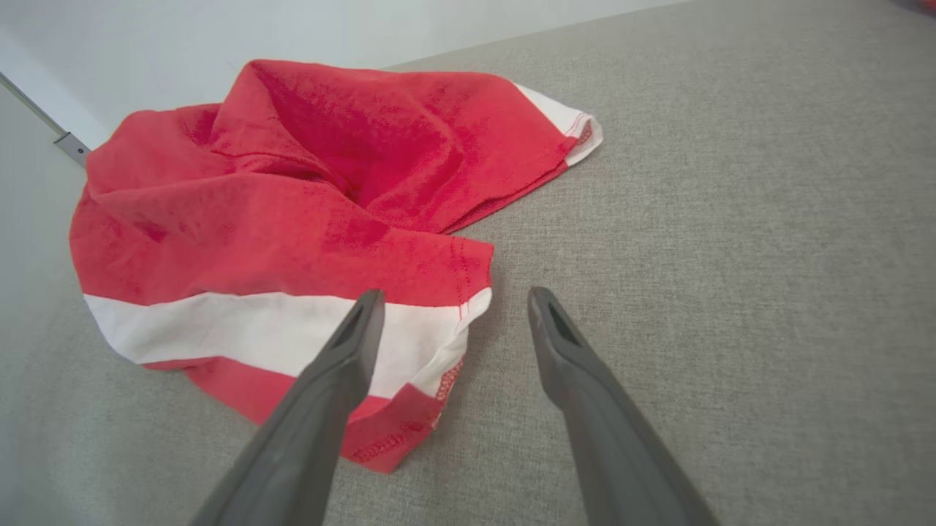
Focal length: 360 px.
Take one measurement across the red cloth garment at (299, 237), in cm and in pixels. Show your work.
Real size ≈ 19.1 cm
Opposite edges: (220, 399), (382, 72)
Size in pixels = √((382 − 220)² + (399 − 72)²) = 365 px
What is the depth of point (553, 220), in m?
0.17
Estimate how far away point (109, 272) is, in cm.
21.4
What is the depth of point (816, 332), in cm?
11.5
